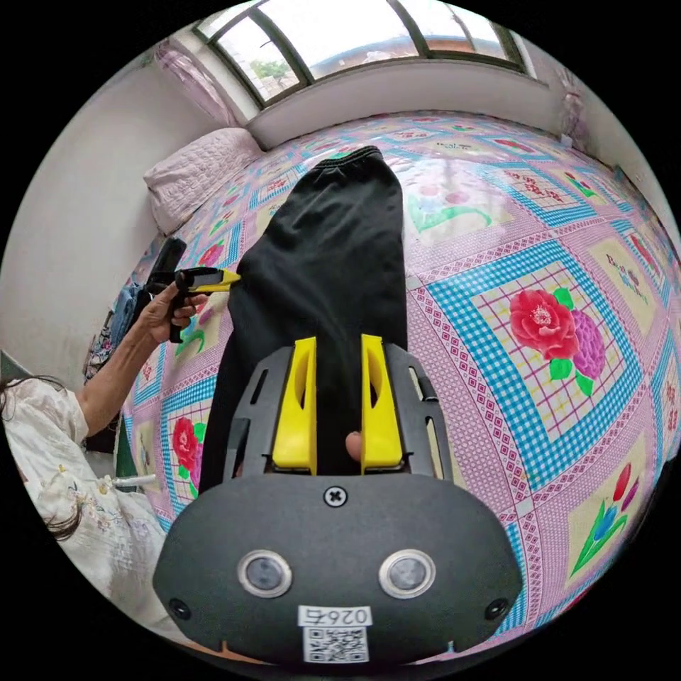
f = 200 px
- Distance of the point at column 505, row 447 from the lens (cm)?
- Around 12.6 centimetres
- Range to the point at column 419, row 312 (cm)?
- Around 20.2 centimetres
- please estimate depth for the point at column 172, row 347
I need it in cm.
- Around 37.7 centimetres
- camera to the point at column 512, row 379 distance pls
I need it in cm.
- Around 14.3 centimetres
- distance camera the point at column 311, row 242
I need it in cm.
- Around 27.6 centimetres
- The point at column 471, row 294 or the point at column 175, row 462, farther from camera?
- The point at column 175, row 462
